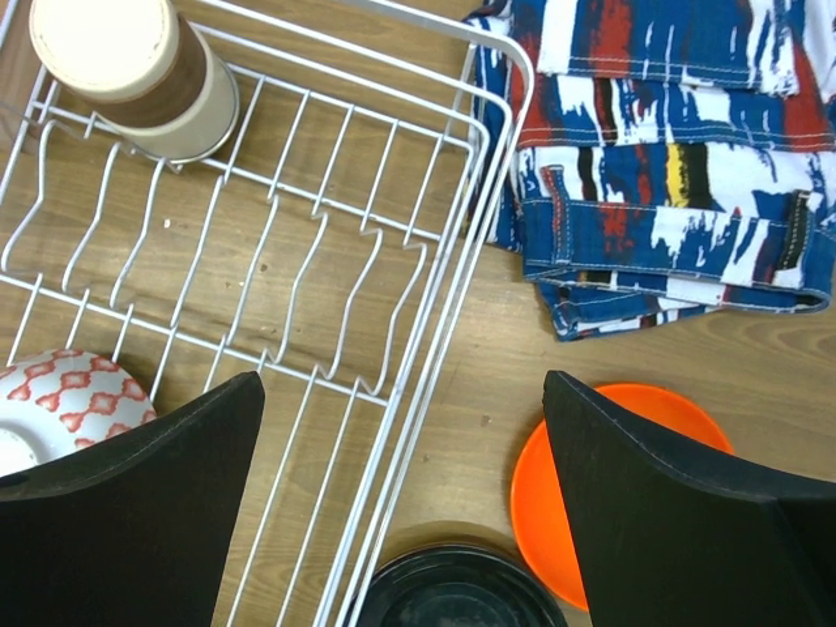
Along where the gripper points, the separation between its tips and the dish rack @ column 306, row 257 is 169 millimetres.
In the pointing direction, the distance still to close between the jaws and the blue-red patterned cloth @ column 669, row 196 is 168 millimetres.
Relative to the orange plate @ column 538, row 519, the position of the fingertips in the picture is higher.
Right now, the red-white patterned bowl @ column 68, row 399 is 227 millimetres from the gripper tips.
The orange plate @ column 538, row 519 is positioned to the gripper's right.
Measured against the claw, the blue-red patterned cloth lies right.
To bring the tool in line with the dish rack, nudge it left.
